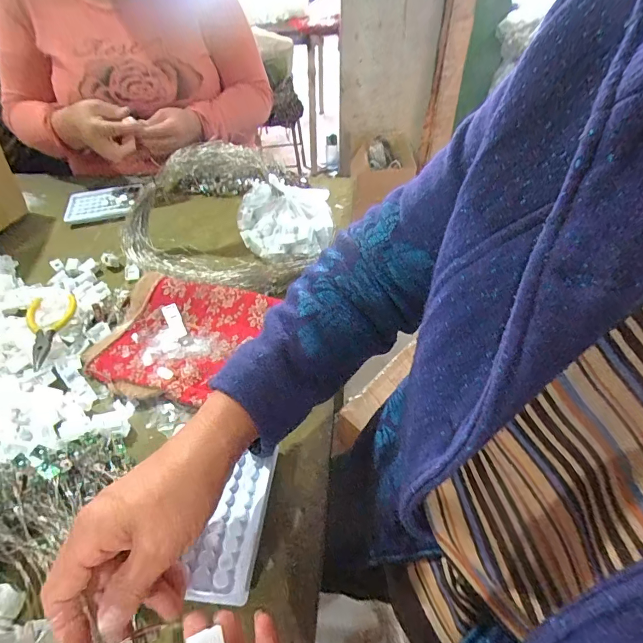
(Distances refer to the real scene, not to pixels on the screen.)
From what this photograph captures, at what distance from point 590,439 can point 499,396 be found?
0.07m

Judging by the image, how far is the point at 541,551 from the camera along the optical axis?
23.0cm

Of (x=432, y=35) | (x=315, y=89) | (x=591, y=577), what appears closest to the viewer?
(x=591, y=577)

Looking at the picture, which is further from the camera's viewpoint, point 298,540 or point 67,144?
point 67,144

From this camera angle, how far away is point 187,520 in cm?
23.5

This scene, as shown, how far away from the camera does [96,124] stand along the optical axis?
688 mm

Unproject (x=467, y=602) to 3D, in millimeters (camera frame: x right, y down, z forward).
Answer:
(108, 208, 297)

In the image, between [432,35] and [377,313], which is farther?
[432,35]

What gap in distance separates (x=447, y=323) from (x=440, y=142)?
1.94 meters

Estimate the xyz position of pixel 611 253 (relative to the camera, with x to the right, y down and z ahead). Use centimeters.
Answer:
(11.0, -2.6, 15.2)

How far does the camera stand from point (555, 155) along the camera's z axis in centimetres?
19.3

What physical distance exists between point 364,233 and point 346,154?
5.783 ft

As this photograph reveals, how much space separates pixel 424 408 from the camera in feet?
0.81

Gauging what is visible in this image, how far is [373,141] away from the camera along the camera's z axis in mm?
1945

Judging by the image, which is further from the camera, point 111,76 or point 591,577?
point 111,76

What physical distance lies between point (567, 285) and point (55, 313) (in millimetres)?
561

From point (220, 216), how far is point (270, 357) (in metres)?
0.51

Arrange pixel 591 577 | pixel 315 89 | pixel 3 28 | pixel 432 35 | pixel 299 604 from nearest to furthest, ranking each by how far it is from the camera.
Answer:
pixel 591 577, pixel 299 604, pixel 3 28, pixel 432 35, pixel 315 89

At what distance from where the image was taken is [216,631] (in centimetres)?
21.0

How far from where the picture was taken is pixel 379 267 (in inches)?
12.75

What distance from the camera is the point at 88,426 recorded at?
0.39 meters

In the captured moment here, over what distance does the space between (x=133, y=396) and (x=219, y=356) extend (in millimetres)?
97

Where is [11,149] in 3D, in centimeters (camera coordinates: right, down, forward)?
(-86.6, -48.0, 112.1)
